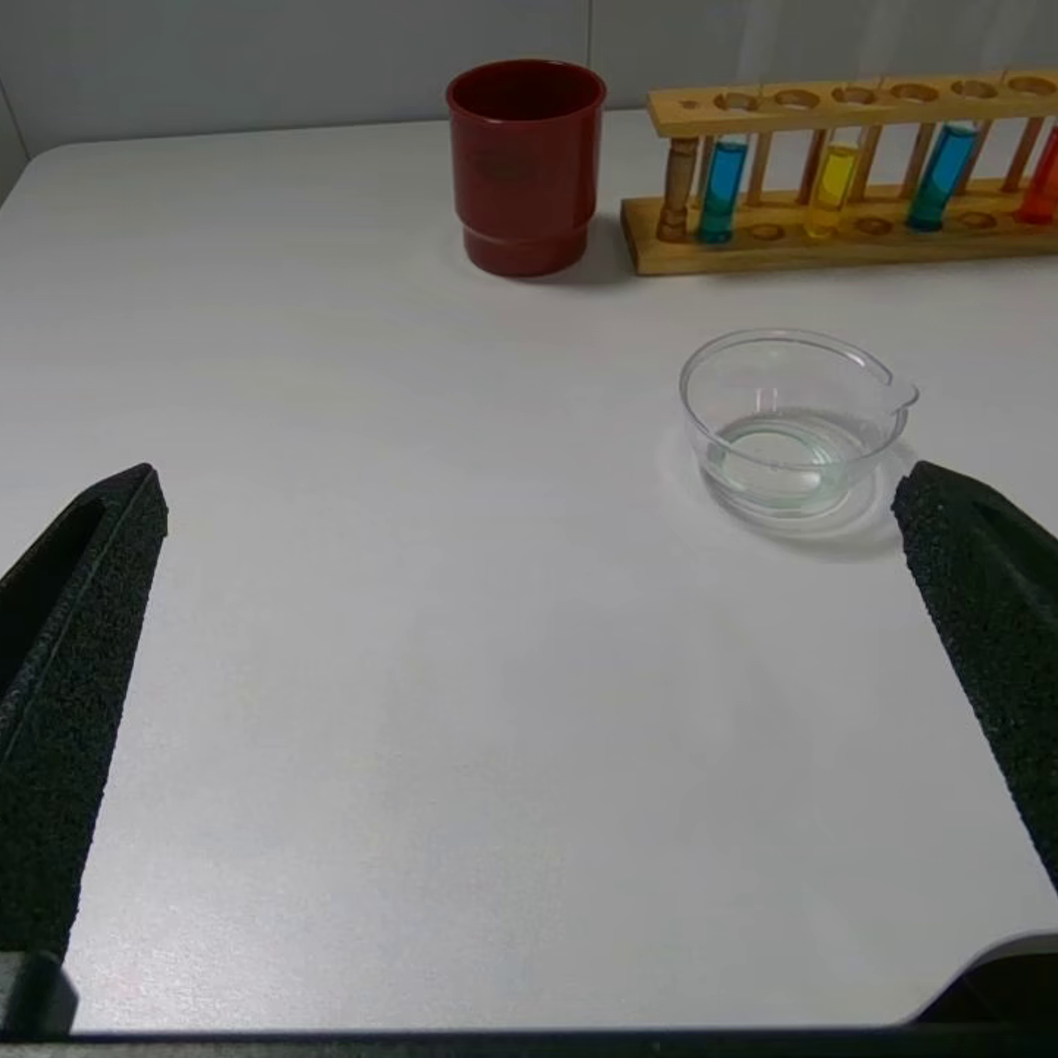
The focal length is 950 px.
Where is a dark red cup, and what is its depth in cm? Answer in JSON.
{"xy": [523, 166], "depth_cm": 46.9}
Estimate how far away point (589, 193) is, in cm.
49.2
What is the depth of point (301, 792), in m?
0.308
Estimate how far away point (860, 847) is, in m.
0.286
